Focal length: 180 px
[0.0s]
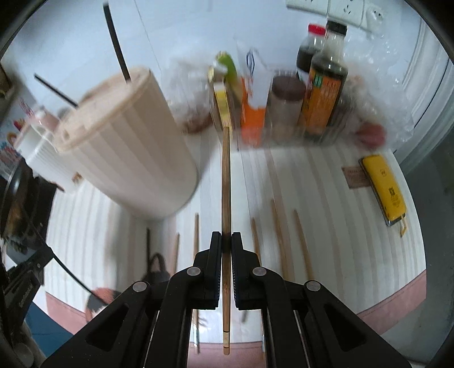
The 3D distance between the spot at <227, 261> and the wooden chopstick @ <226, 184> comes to 5.4 centimeters.
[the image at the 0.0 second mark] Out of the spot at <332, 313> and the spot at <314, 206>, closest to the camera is the spot at <332, 313>.
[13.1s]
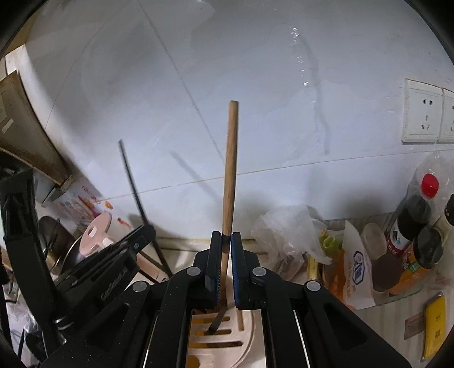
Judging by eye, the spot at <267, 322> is 4.9 centimeters from the camera.
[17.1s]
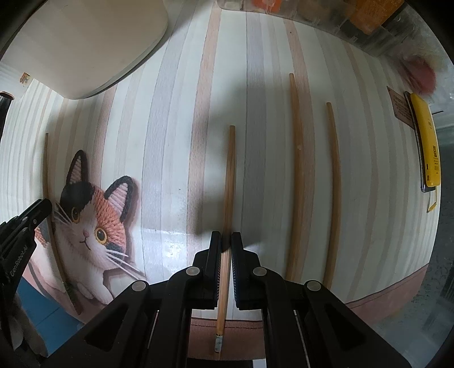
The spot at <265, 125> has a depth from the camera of 12.0 centimeters.
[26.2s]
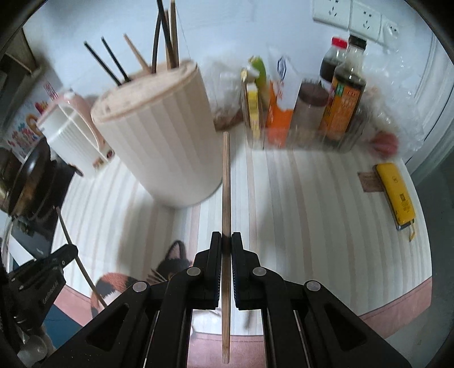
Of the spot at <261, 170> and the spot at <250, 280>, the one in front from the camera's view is the spot at <250, 280>.
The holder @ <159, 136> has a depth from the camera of 15.8 centimeters.
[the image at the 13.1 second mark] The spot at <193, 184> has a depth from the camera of 27.2 centimeters.
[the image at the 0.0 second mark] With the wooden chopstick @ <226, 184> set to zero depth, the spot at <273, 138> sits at 17.5 centimeters.
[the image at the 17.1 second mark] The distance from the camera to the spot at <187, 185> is 12.0 centimeters.
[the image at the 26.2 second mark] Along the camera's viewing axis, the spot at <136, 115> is 12.9 centimeters out.
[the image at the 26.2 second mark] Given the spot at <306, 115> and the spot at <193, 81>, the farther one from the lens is the spot at <306, 115>.
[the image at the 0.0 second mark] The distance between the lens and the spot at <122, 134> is 12.5 centimeters.
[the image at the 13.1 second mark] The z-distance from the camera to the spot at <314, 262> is 19.5 centimeters.
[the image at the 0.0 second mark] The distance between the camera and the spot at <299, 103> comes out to 23.5 centimeters.
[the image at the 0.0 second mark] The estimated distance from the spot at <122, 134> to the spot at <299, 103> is 25.0 centimeters.
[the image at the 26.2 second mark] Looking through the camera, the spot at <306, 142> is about 31.3 centimeters away.
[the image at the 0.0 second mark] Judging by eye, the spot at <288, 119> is 26.4 centimeters from the camera.
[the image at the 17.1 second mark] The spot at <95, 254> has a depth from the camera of 12.2 centimeters.
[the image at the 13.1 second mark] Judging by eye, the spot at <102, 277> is 8.0 centimeters from the camera.
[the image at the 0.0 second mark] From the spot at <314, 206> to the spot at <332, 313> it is 24.6 centimeters.
